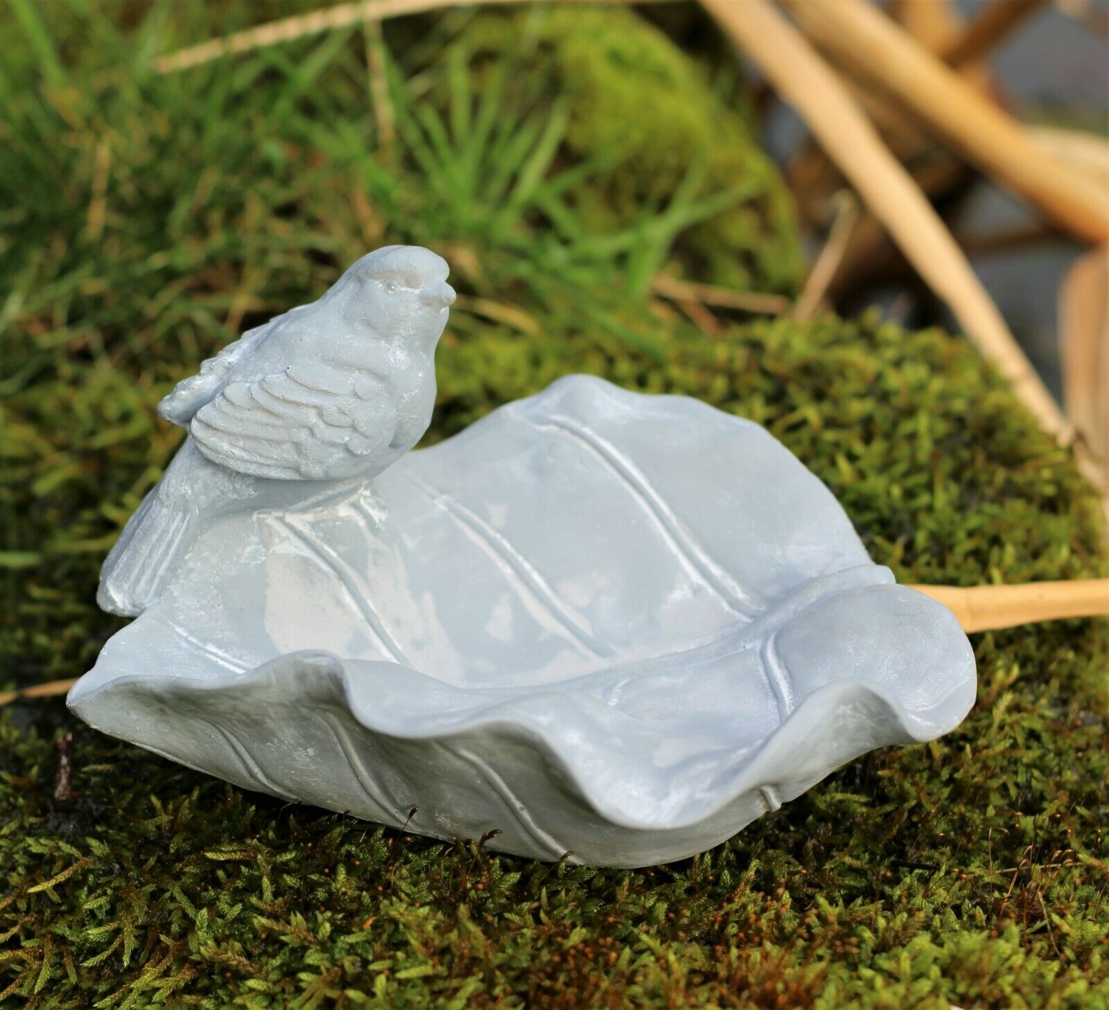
Roughly how long would you say the white stone sculpture located at column 502, row 600 is?
15.0cm

Any idea how wide the dry reed stalk located at column 720, row 296 is?
0.6cm

Say how far the stone bird figurine located at column 293, row 411 is from the dry reed stalk located at column 720, row 296.
23.0cm

How wide does the stone bird figurine located at column 293, row 411 measure?
3.3cm

Next: overall length of the stone bird figurine located at column 293, row 411.
8.3cm

